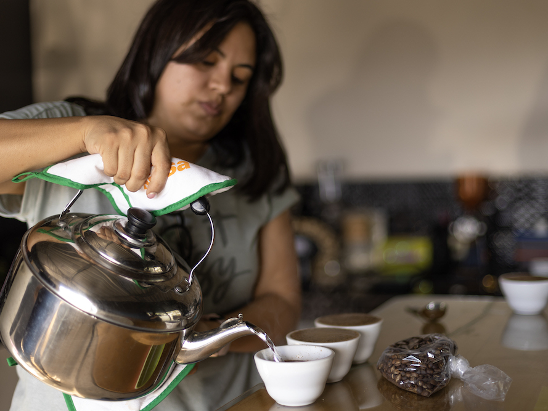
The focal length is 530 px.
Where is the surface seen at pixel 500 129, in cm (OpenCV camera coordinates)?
(101, -34, 235)

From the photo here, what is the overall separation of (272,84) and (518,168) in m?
1.49

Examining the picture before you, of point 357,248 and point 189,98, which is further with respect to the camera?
point 357,248

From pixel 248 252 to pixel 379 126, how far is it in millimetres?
1538

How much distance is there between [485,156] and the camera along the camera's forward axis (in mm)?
2384

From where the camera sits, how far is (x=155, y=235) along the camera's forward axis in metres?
0.71

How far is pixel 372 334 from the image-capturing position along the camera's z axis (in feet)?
2.75

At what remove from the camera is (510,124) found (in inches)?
92.0

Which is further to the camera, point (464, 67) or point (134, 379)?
point (464, 67)

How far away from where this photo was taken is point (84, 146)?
698mm

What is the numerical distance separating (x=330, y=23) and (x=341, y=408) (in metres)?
2.30

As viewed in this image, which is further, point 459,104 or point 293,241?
point 459,104

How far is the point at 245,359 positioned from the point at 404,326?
0.35m

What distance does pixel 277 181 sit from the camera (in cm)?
138

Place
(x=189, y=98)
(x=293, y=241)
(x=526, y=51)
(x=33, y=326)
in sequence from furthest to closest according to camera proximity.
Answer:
(x=526, y=51) > (x=293, y=241) > (x=189, y=98) > (x=33, y=326)

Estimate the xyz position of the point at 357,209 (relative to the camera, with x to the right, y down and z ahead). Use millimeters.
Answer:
(413, 21, 2627)

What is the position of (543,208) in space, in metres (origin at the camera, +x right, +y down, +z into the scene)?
(1.17, 0.01, 2.30)

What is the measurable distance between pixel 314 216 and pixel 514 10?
131 centimetres

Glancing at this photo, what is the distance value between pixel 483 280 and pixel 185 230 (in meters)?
1.48

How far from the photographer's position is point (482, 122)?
7.82ft

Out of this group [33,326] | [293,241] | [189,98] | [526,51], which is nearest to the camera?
[33,326]

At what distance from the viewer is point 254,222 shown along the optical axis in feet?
4.23

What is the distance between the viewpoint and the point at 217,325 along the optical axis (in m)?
0.89
